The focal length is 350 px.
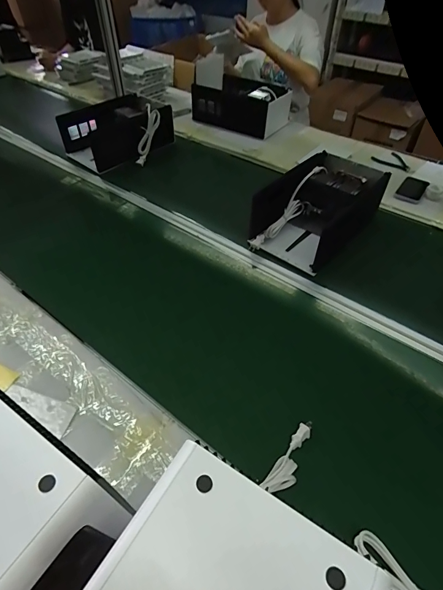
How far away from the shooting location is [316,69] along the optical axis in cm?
144.0

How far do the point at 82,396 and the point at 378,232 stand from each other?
895 mm

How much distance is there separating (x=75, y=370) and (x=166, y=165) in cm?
89.5

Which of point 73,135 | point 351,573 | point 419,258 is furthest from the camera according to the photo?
point 73,135

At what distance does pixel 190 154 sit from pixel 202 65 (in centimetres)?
34.1

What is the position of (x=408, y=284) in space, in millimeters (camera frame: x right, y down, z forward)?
(538, -29, 1019)

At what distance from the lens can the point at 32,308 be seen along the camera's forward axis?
75.8cm

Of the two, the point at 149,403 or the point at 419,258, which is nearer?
the point at 149,403

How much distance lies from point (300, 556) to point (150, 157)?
4.167ft

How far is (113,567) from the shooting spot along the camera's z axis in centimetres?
19.4

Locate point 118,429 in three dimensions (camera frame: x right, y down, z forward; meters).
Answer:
(-0.171, 0.223, 0.589)

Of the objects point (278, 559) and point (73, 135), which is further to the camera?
point (73, 135)

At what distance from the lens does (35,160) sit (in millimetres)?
1236

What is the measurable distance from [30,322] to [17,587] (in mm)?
619

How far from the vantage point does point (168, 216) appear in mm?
998

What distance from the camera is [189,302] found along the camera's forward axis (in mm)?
1370

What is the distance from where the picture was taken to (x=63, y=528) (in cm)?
21.2

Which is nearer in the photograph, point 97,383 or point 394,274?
point 97,383

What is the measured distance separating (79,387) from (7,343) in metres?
0.194

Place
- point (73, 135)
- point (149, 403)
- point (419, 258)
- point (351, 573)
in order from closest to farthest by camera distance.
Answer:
point (351, 573)
point (149, 403)
point (419, 258)
point (73, 135)

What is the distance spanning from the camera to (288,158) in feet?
4.070

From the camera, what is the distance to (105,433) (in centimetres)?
58.8

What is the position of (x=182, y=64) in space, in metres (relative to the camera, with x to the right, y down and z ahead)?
(-0.199, -1.179, 1.807)
